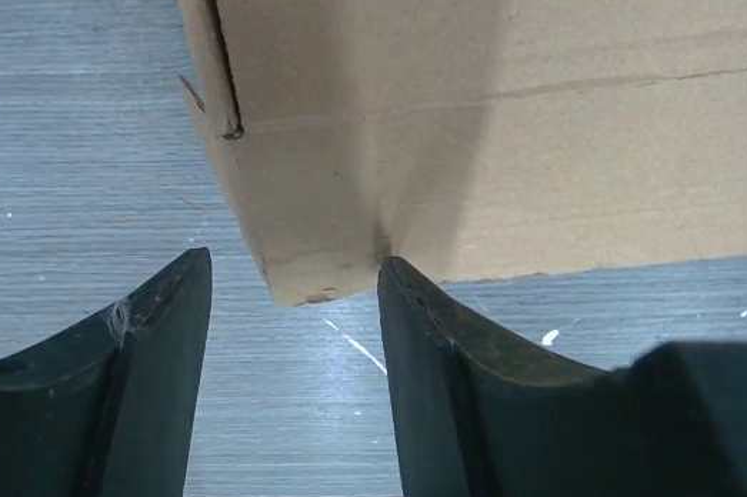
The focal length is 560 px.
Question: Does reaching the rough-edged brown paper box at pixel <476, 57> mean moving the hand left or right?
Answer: right

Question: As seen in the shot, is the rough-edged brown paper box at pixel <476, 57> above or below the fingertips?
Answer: above

